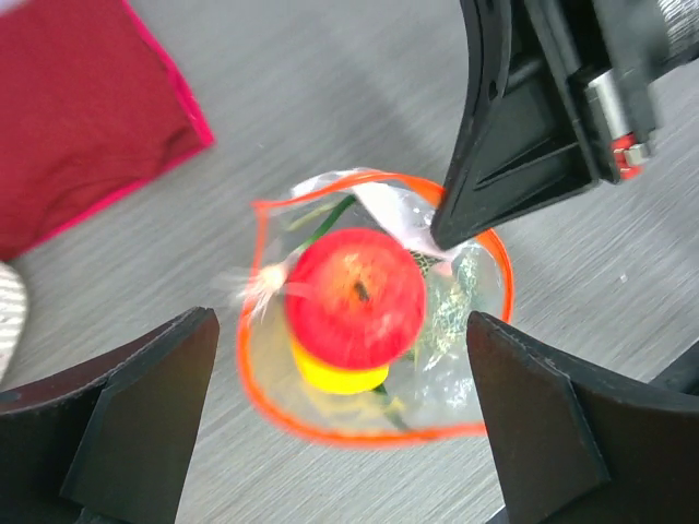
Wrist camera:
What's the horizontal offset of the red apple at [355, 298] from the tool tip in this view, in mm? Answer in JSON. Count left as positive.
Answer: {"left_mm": -6}
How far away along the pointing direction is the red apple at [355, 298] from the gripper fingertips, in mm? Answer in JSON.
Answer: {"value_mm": 44}
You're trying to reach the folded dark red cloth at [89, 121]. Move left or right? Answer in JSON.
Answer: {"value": "left"}
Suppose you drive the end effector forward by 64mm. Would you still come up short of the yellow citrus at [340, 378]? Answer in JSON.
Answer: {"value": false}
